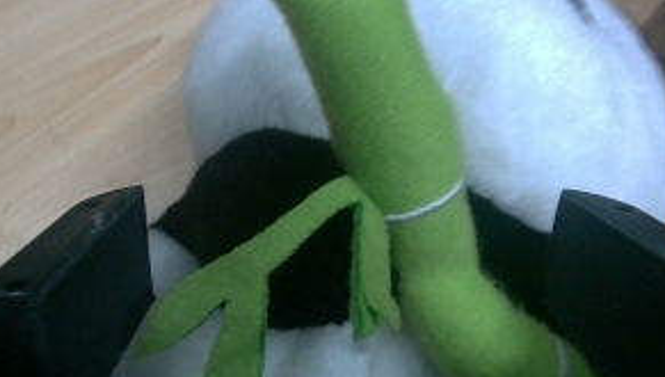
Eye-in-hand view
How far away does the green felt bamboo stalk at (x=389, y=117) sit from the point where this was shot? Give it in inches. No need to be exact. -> 3
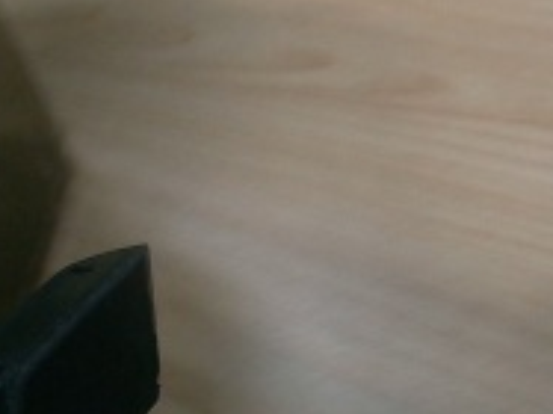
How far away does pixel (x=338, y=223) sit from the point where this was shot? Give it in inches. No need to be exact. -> 6
